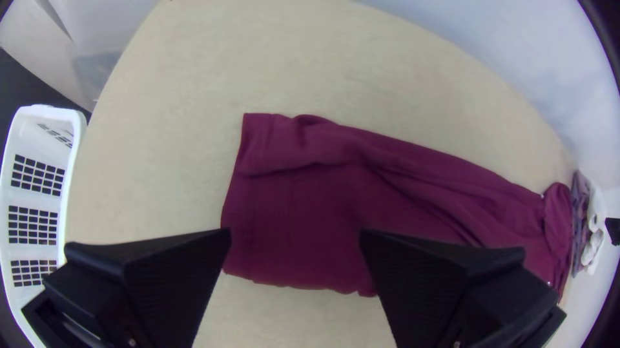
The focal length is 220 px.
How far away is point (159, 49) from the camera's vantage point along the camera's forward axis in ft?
0.627

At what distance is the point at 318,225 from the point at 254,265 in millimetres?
53

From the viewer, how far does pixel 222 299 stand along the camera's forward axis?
0.156 metres

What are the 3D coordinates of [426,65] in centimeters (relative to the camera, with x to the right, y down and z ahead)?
(15.7, -13.4, 20.5)

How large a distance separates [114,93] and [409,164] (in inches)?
12.27

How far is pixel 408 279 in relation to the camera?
6.5 cm

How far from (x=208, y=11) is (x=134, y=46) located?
0.350 feet

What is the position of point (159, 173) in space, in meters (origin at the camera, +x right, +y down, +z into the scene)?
(-0.118, -0.004, 0.170)

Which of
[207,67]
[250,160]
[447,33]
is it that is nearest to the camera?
[250,160]

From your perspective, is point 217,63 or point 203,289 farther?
point 217,63

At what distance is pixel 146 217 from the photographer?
0.163 metres

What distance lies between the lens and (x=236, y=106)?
18.3cm

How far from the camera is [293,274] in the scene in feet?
0.489

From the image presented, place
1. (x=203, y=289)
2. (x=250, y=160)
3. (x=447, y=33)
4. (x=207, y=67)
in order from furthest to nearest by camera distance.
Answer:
(x=447, y=33) > (x=207, y=67) > (x=250, y=160) > (x=203, y=289)

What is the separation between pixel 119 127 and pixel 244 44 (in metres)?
0.157

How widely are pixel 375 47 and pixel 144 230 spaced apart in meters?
0.295

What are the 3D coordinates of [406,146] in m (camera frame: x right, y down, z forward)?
(0.094, -0.027, 0.170)

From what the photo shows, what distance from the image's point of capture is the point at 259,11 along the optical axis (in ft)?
0.671

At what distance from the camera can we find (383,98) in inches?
7.57

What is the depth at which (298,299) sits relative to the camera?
6.31 inches

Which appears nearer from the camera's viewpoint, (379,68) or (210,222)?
(210,222)

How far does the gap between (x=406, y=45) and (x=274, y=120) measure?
7.56 inches

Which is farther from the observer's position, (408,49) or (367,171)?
(408,49)
